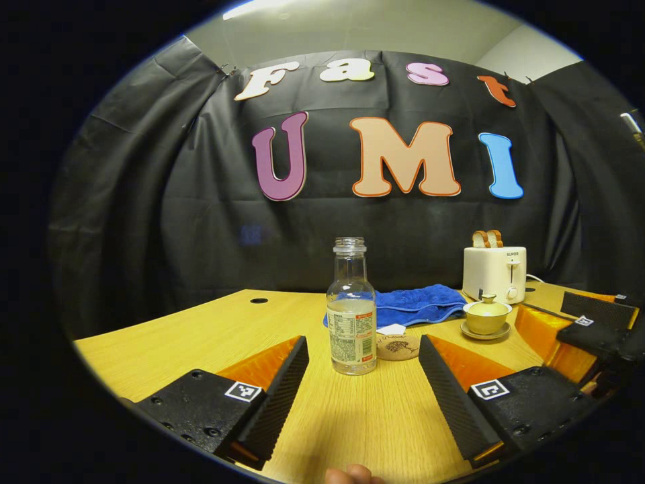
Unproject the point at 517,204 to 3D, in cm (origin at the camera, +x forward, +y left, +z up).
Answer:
(49.7, -65.3, 15.8)

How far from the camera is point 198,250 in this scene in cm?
72.7

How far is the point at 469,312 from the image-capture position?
0.923 ft

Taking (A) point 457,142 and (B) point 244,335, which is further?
(A) point 457,142

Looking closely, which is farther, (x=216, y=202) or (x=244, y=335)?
(x=216, y=202)

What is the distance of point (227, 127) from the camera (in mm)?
740

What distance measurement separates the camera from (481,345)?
24.1 cm

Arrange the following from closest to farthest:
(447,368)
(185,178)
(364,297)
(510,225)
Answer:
(447,368), (364,297), (510,225), (185,178)

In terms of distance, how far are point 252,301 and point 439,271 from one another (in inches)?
23.57

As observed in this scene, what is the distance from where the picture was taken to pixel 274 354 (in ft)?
0.36

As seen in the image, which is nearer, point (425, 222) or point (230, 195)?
point (425, 222)

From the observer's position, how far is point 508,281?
0.35 metres

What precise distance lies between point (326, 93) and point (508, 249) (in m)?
0.85

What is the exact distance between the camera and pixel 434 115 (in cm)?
55.5

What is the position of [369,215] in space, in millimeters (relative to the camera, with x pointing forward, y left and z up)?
(638, -143, 93)

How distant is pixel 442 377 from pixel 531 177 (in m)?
0.89

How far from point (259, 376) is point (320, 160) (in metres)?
0.68

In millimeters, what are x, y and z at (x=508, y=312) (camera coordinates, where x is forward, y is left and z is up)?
(231, -292, -132)

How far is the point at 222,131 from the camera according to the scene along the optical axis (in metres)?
0.74

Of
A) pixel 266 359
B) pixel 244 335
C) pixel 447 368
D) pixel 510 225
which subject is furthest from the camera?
pixel 510 225

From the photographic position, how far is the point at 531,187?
0.48m

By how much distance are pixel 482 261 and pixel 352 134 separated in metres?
0.58

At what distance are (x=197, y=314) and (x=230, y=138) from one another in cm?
74.3
